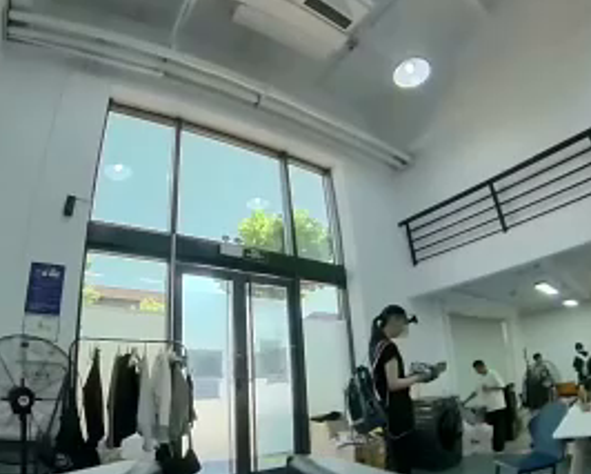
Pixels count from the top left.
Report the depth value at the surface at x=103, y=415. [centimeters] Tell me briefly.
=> 206 cm.
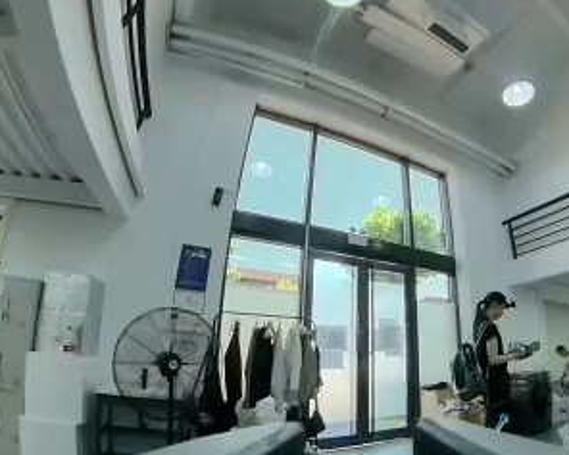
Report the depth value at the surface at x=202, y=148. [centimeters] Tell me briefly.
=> 353 cm.
